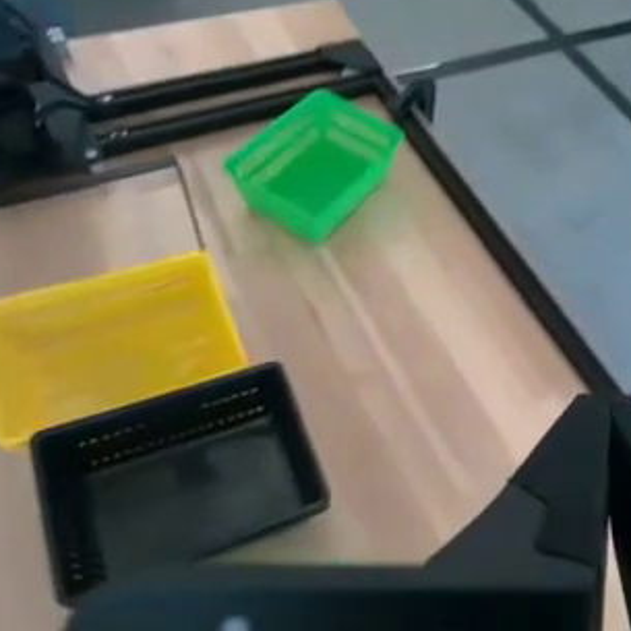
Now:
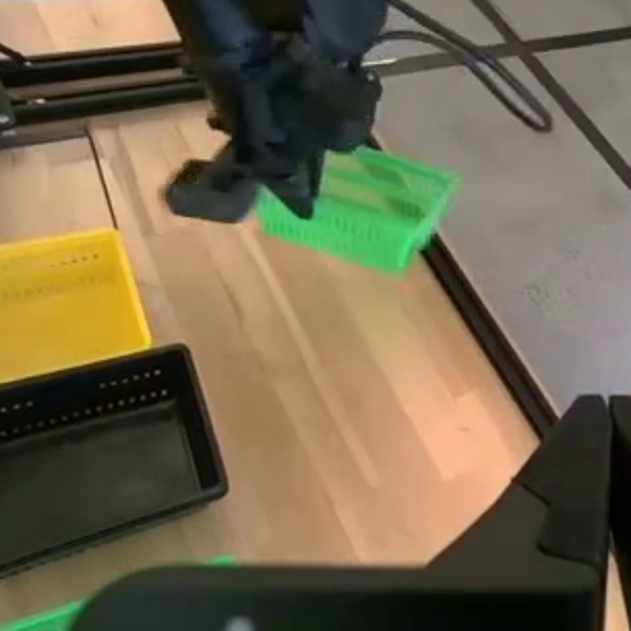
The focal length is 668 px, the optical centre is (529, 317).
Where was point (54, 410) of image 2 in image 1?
[163, 432]
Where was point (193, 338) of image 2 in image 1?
[284, 354]
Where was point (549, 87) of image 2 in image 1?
[594, 80]
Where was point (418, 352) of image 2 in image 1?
[497, 357]
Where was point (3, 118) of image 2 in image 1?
[91, 153]
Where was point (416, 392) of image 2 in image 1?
[499, 396]
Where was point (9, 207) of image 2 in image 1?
[105, 239]
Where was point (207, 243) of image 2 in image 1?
[286, 259]
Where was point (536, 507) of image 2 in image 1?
on the gripper
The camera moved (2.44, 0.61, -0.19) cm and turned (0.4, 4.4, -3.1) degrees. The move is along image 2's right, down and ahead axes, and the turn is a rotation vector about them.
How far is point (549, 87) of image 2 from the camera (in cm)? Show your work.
Match in image 1: (594, 80)
Lens distortion: small
Without the rotation = (594, 80) rotated by (-0.4, -4.4, 3.1) degrees = (555, 89)
Parallax in x = 555 - 549 = 6 px, too small to triangulate
Depth ≈ 222.5 cm
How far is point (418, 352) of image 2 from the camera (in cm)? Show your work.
Match in image 1: (497, 357)
Lens distortion: small
Without the rotation = (497, 357) rotated by (-0.4, -4.4, 3.1) degrees = (443, 359)
Parallax in x = 443 - 418 = 25 px
Pixels from centre = 443 - 529 = -86 px
Depth = (focal length · move right - pixels from centre · move ahead) / parallax = (668 · 2.44 - (-86) · (-0.19)) / 25 = (1629.92 - 16.34) / 25 = 1613.58 / 25 = 64.5 cm
